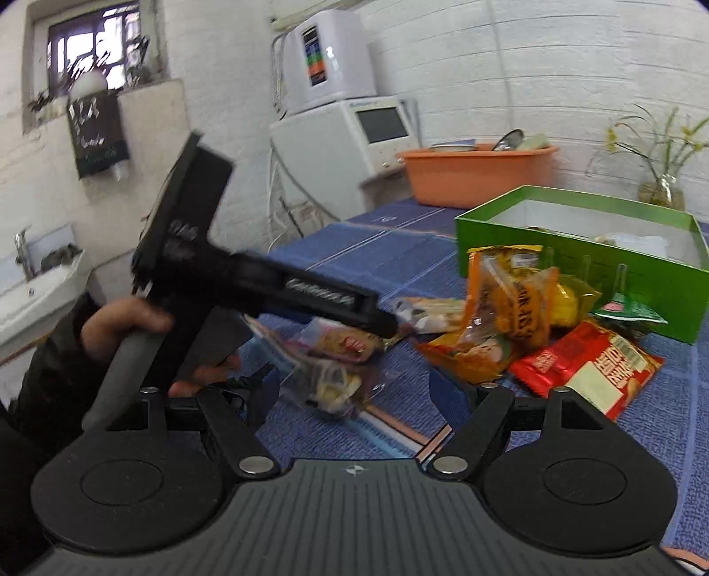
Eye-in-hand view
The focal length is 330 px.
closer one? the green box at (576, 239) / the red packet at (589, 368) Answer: red packet
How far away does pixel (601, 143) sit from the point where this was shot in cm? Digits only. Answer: 51.2
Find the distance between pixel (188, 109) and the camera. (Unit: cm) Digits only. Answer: 86.6
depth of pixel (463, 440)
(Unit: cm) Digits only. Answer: 6.5
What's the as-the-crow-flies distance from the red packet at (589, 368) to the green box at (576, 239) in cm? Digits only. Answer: 11.8
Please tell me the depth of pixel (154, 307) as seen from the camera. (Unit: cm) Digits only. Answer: 15.6
